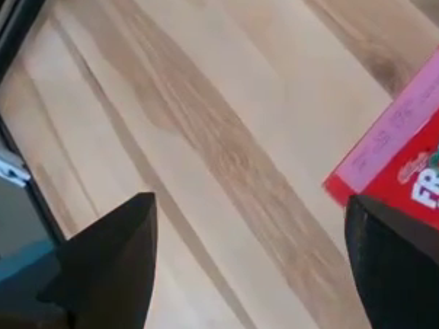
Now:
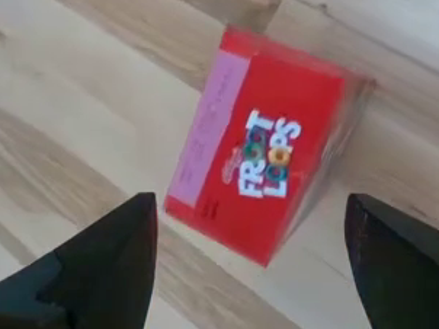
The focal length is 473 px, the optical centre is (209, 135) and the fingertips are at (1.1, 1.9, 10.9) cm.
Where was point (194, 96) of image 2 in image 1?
[354, 67]
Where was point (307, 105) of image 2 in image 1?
out of view
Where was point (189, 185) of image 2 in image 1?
[360, 172]
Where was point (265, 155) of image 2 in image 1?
out of view
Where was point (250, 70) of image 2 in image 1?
out of view
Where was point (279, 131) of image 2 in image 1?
out of view
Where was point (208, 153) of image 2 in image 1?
[391, 148]
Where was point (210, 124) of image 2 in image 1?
[403, 120]
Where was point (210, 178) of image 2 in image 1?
[384, 172]
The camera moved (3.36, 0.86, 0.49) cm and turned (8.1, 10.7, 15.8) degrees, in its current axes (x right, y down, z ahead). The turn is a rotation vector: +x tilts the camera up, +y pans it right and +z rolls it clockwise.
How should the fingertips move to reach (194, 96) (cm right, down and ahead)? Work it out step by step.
Same point in image 1: (354, 67)
Lens distortion: small
With the camera's turn undone = (354, 67) rotated by (-8.1, -10.7, -15.8) degrees = (248, 112)
Disparity in x = 248 - 194 = 54 px
Pixels from centre = 248 - 209 = 39 px
Depth = (focal length · move right - pixels from centre · move ahead) / disparity = (473 · 3.36 - 39 · 0.49) / 54 = (1589.28 - 19.11) / 54 = 1570.17 / 54 = 29.1 cm
Right of the camera = (x - centre x) · depth / focal length = (194 - 209) · 29.1 / 473 = -0.9 cm
Down from the camera = (y - centre y) · depth / focal length = (96 - 135) · 29.1 / 473 = -2.4 cm
Offset = (right, down, depth) - fingertips = (-0.9, -2.4, 29.1) - (1.1, 1.9, 10.9) = (-2.0, -4.3, 18.2) cm
If I closed now, would that point be between the fingertips? no
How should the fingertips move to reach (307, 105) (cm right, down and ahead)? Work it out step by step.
Same point in image 1: out of view, so can't triangulate
Estimated depth ≈ 14.9 cm
Right of the camera = (x - centre x) · depth / focal length = (307 - 209) · 14.9 / 473 = 3.1 cm
Down from the camera = (y - centre y) · depth / focal length = (105 - 135) · 14.9 / 473 = -0.9 cm
Offset = (right, down, depth) - fingertips = (3.1, -0.9, 14.9) - (1.1, 1.9, 10.9) = (2.0, -2.8, 4.0) cm
If I closed now, would that point be between the fingertips? no
